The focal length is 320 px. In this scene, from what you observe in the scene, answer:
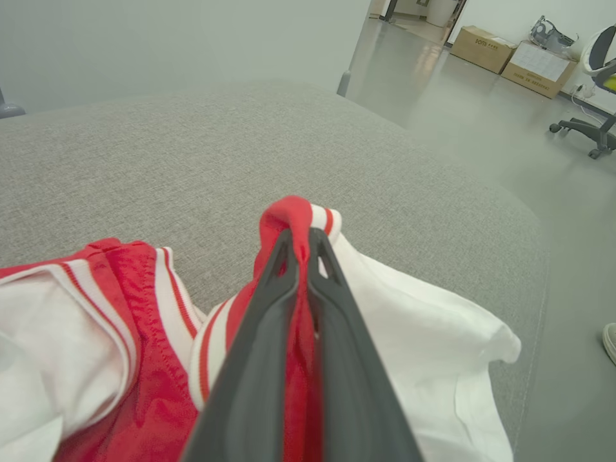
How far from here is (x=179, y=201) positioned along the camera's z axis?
21.6 centimetres

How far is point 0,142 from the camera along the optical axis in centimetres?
18.1

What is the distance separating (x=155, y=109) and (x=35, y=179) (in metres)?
0.141

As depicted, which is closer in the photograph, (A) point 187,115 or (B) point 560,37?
(A) point 187,115

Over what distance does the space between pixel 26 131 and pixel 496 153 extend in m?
1.785

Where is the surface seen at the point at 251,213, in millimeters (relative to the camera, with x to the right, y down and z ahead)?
(-43, -13, 236)

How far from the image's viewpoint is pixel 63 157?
0.642 feet

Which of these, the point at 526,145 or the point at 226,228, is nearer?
the point at 226,228

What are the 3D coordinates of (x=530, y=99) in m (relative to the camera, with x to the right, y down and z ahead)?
(1.734, -1.024, 2.463)

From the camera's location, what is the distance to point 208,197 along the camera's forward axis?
23.1 cm

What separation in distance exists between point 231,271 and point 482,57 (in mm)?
3299

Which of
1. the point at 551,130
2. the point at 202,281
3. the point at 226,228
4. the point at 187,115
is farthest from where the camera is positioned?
the point at 551,130

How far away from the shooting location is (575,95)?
2491 mm

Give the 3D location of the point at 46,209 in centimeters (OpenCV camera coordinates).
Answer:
(-14.5, -1.2, 16.4)

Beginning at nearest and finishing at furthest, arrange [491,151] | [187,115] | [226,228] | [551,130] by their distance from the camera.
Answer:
[226,228] < [187,115] < [491,151] < [551,130]

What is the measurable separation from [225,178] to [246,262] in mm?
84

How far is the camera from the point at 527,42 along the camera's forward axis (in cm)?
246.0

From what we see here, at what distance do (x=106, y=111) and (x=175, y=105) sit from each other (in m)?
0.069

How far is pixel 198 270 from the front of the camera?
0.184m

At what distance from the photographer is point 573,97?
2507 mm

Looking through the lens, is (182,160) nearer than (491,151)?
Yes

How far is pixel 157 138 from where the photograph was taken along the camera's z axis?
0.255m

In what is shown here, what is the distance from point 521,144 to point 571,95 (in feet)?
4.482
